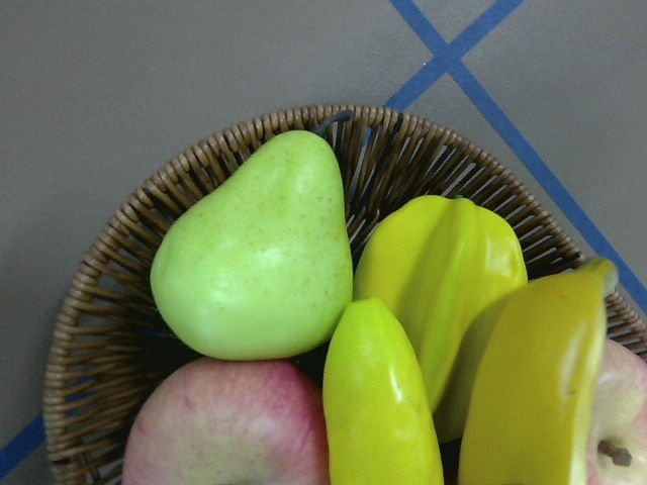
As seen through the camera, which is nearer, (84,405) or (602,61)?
(84,405)

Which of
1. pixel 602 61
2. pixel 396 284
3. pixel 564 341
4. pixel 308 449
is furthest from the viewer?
pixel 602 61

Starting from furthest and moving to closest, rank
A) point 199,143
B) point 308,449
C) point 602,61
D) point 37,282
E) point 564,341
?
point 602,61
point 37,282
point 199,143
point 308,449
point 564,341

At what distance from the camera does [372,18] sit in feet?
0.787

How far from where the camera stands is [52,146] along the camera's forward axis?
211 mm

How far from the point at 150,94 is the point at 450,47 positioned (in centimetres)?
15.5

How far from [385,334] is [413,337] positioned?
15 mm

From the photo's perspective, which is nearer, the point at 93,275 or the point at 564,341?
the point at 564,341

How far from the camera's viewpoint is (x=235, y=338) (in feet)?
0.481

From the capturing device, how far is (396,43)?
242 millimetres

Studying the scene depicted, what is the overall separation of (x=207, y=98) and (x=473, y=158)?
0.417 ft

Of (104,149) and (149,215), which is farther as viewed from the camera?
(104,149)

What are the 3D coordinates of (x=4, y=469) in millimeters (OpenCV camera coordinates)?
(-142, 102, 206)

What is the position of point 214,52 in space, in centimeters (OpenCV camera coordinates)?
(-5.3, -9.1, 22.5)

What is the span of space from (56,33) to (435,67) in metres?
0.184

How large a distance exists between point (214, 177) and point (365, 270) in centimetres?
7.2

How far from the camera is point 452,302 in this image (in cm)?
14.0

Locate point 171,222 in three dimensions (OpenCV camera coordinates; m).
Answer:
(-0.062, -0.007, 0.190)

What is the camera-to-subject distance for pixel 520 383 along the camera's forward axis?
4.59 inches

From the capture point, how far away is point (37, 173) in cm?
21.0

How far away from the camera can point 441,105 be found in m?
0.246

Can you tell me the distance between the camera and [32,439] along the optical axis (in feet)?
0.683

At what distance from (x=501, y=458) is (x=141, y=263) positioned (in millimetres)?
146
